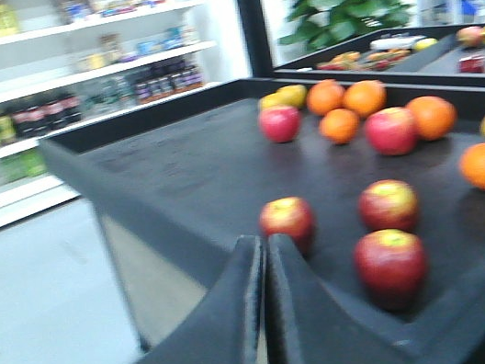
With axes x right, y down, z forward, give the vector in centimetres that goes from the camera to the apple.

[13.4, 10.5, 47.6]

